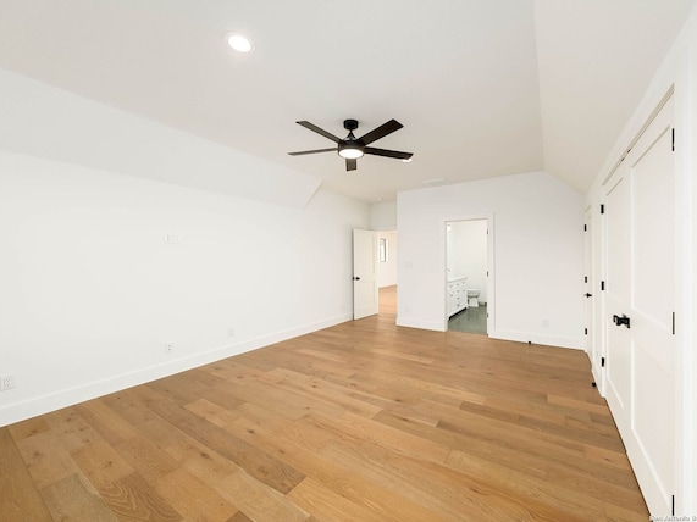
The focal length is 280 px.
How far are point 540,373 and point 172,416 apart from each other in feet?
12.6

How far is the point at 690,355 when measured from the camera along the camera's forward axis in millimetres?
990

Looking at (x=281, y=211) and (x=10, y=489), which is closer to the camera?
(x=10, y=489)

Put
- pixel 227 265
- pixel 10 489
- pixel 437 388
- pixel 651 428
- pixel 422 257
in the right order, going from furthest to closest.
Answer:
1. pixel 422 257
2. pixel 227 265
3. pixel 437 388
4. pixel 10 489
5. pixel 651 428

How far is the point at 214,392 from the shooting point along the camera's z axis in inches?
120

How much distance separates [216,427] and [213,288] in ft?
6.77

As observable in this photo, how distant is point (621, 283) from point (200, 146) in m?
4.19

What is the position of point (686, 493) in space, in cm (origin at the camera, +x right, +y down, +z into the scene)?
(132, 91, 102)

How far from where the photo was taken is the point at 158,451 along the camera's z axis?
2116 mm

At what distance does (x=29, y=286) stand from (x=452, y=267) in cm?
789

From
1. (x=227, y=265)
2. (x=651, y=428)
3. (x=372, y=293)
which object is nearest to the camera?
(x=651, y=428)

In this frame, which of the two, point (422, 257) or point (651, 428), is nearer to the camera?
point (651, 428)

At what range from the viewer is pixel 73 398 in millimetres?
2883

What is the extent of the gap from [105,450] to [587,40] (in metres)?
3.98

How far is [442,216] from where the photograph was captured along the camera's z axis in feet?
16.8

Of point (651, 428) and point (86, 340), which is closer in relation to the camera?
point (651, 428)

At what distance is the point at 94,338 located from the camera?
9.97ft

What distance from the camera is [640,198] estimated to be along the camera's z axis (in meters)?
1.59

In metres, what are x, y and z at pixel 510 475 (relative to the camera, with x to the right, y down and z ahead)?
(1.03, 1.35, 1.71)

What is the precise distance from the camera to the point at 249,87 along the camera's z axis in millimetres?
2224

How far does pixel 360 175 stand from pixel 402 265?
2.06m

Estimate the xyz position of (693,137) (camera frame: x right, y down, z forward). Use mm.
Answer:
(1270, -454, 955)

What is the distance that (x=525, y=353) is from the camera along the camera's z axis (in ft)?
12.7
